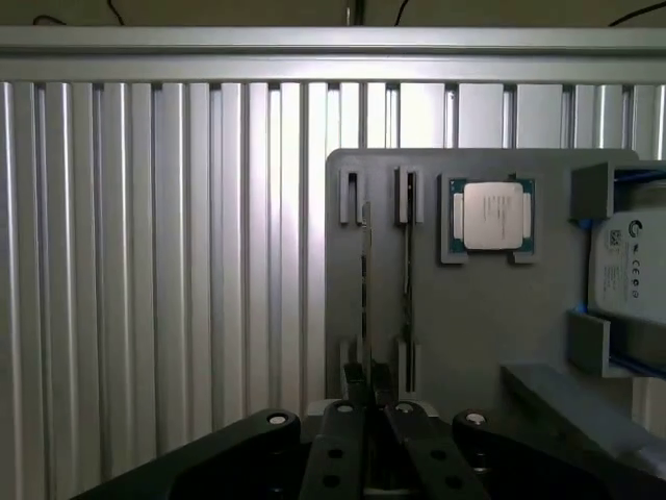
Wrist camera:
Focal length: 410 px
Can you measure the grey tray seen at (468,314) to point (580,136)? 14.1 centimetres.
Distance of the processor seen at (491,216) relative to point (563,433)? 12.5 centimetres.
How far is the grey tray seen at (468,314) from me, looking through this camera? 26.9 centimetres.
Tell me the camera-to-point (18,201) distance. 27.8 centimetres.
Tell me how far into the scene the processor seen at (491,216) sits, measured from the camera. 25.3 centimetres.
